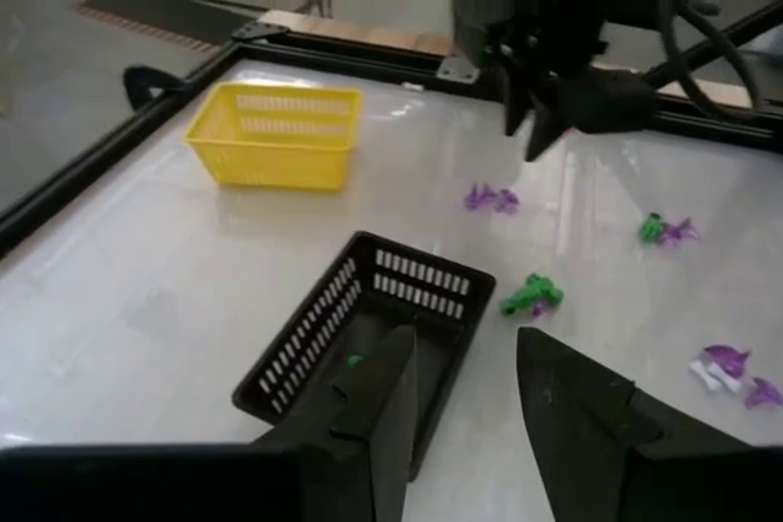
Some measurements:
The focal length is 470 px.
Query: Operator check: the small purple trinket @ (722, 354) left or right of TCP?
(A) left
(B) right
Result: B
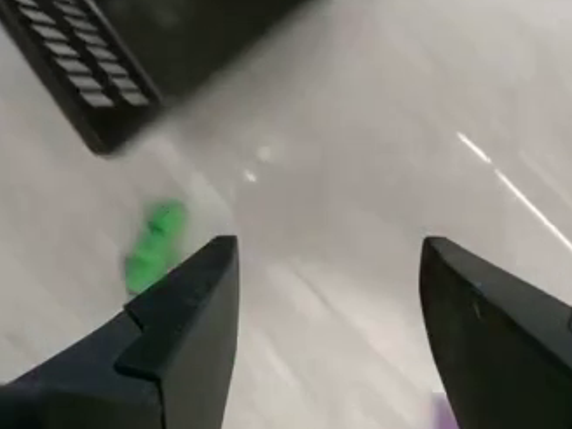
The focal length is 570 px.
Query: Operator check: the black basket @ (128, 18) left or right of TCP?
(A) right
(B) left
Result: B
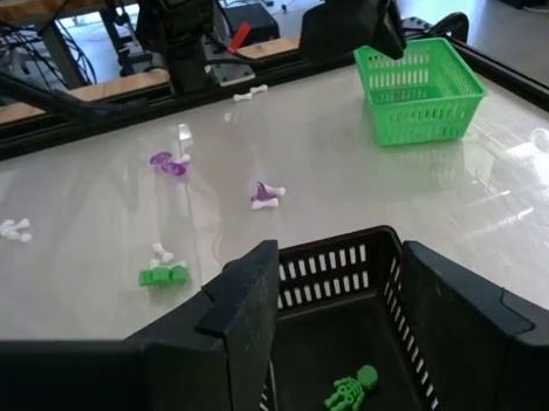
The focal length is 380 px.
Query: Operator check: the green basket @ (425, 90) left or right of TCP?
(A) left
(B) right
Result: B
